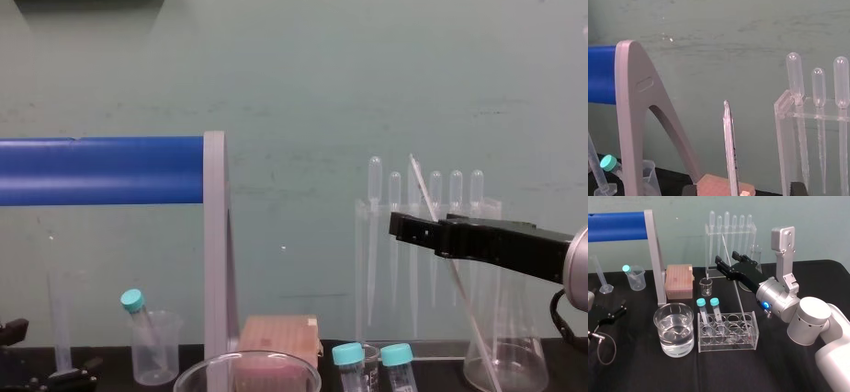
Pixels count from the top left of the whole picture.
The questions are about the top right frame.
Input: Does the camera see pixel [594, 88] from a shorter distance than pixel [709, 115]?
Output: Yes
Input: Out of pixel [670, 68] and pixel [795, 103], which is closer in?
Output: Pixel [795, 103]
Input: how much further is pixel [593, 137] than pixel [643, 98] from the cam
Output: 32.0 inches
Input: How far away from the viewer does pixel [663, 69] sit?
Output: 32.9 inches
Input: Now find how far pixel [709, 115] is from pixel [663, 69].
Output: 7.2 inches
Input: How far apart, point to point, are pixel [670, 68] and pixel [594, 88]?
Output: 18.4 inches
